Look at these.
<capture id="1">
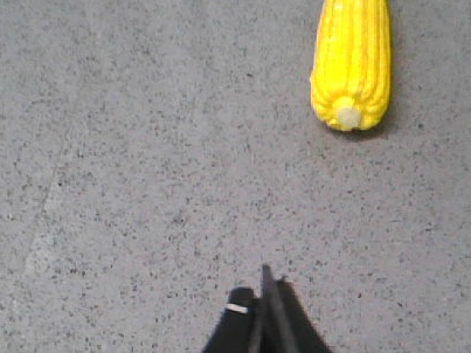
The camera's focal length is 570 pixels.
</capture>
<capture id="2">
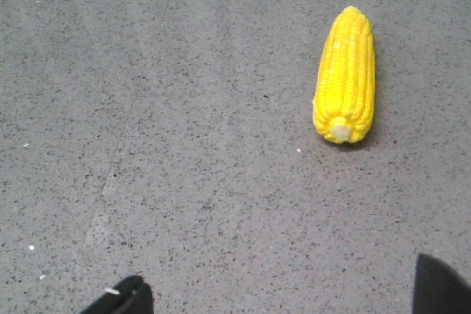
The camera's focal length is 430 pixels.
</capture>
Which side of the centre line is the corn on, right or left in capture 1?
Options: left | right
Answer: right
